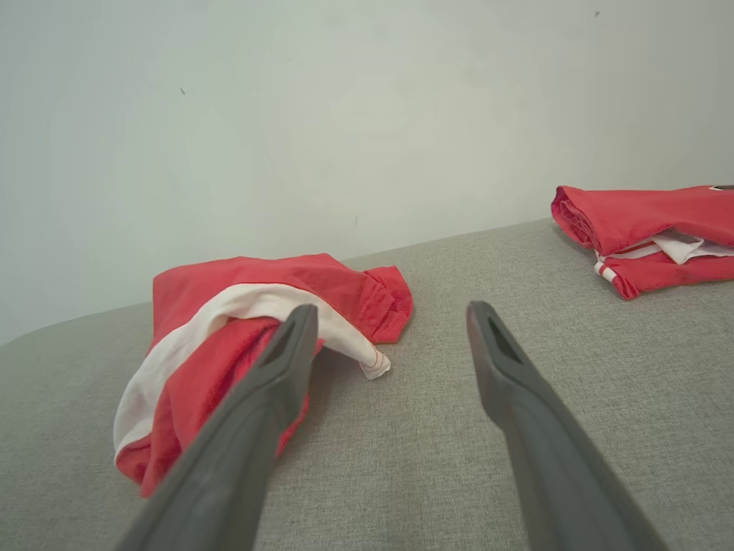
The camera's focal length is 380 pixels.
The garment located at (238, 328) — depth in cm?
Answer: 20.3 centimetres
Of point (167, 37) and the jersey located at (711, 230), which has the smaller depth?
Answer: The jersey located at (711, 230)
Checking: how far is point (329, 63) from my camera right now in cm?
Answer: 53.4 centimetres
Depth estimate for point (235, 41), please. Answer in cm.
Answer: 54.1 centimetres
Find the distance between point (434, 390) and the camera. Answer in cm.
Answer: 22.5 centimetres
